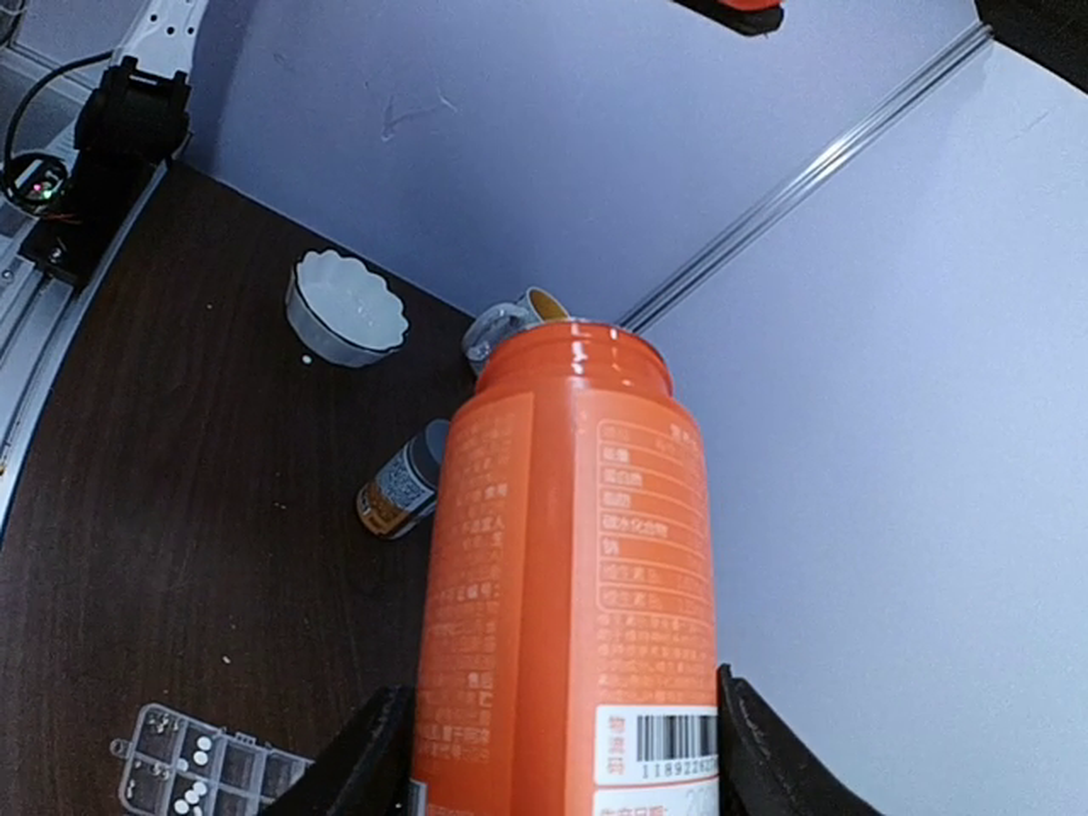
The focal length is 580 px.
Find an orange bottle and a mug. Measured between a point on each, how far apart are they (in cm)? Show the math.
Orange bottle: at (568, 701), depth ≈ 6.8 cm
Mug: at (504, 313), depth ≈ 65.0 cm
Gap across the image ≈ 15.2 cm
Depth gap = 65.0 - 6.8 = 58.2 cm
Total distance = sqrt(gap across the image^2 + depth gap^2) = sqrt(15.2^2 + 58.2^2) = 60.2 cm
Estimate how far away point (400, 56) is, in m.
0.56
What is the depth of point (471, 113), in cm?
63.8
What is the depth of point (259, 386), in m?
0.45
